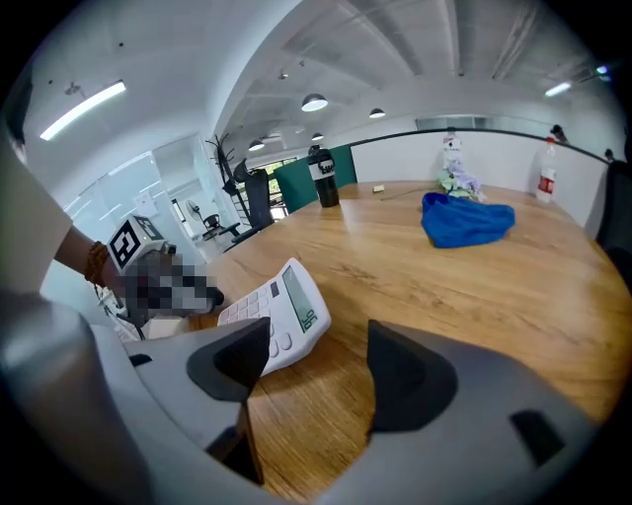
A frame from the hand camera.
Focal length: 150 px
What is the distance between the camera and point column 274, row 181?
Answer: 4 feet
In three-dimensional space, how far apart are the calculator at column 280, row 317 and point column 241, row 215?
Answer: 11 feet
The calculator at column 280, row 317 vs point column 261, row 150, which is nearer the lens?
Answer: the calculator at column 280, row 317
